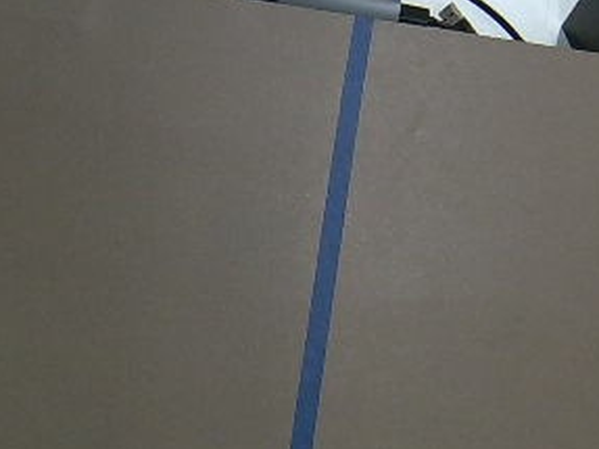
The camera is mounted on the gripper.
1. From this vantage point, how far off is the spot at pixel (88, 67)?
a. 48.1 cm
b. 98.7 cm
a
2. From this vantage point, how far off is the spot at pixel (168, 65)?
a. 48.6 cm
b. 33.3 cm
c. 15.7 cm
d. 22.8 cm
a
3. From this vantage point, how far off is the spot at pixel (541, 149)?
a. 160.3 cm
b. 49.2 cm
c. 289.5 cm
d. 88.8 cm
b
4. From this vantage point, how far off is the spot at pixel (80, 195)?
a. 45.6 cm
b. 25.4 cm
a
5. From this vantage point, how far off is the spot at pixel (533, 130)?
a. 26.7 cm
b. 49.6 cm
b
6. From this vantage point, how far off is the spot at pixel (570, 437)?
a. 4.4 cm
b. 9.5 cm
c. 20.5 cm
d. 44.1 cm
d
